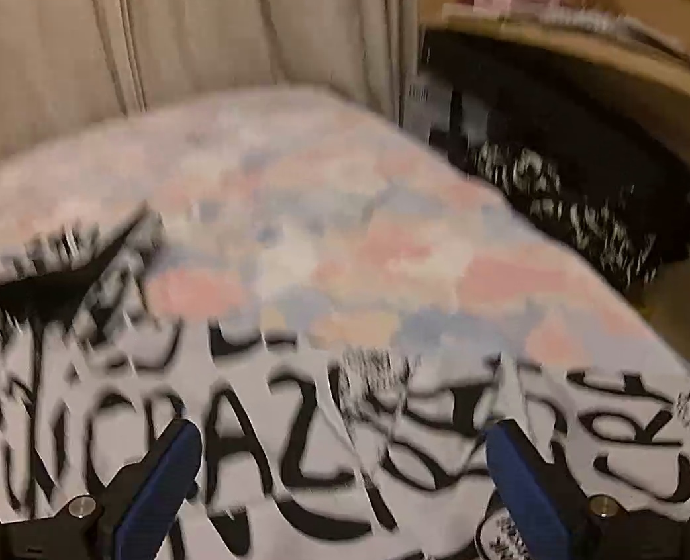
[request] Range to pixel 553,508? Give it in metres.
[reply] 0.073
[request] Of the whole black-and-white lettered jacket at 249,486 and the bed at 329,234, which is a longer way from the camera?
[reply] bed
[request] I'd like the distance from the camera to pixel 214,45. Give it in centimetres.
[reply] 114.6
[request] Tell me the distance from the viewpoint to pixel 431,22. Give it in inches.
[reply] 46.6
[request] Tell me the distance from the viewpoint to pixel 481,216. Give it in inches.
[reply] 21.5
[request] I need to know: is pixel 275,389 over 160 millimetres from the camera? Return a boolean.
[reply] True
